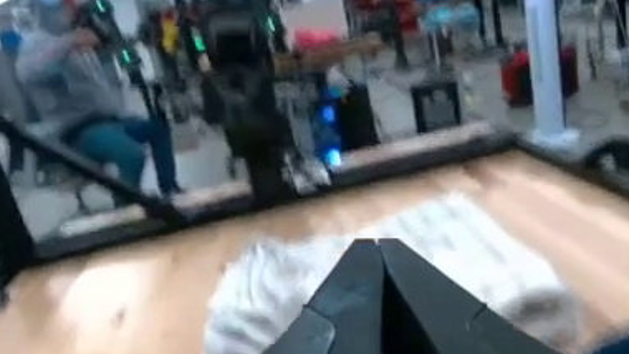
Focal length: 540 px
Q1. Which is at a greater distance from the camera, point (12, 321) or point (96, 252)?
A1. Point (96, 252).

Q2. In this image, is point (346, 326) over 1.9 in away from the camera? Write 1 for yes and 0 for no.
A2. 1

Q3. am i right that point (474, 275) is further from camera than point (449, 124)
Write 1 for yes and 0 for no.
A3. 0

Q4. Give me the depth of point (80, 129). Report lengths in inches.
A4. 105.8 in.

